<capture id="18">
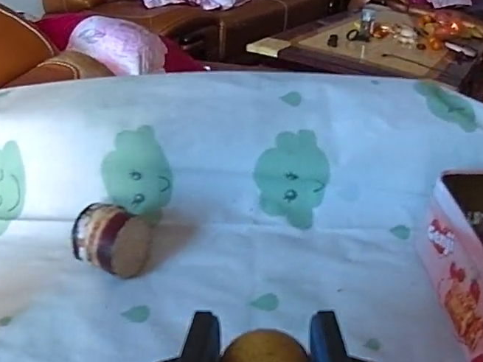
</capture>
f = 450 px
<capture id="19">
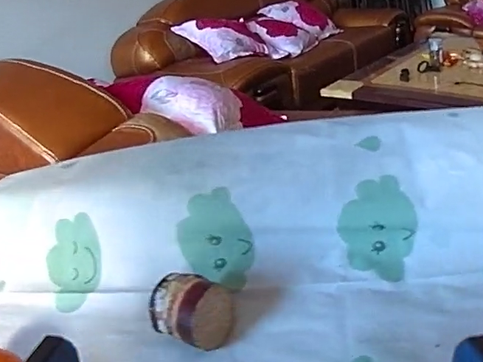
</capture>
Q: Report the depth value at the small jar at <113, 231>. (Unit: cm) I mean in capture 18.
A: 21.3 cm
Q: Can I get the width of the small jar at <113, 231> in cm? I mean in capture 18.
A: 4.3 cm
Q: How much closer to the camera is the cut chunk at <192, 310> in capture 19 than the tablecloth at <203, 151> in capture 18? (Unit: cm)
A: 5.9 cm
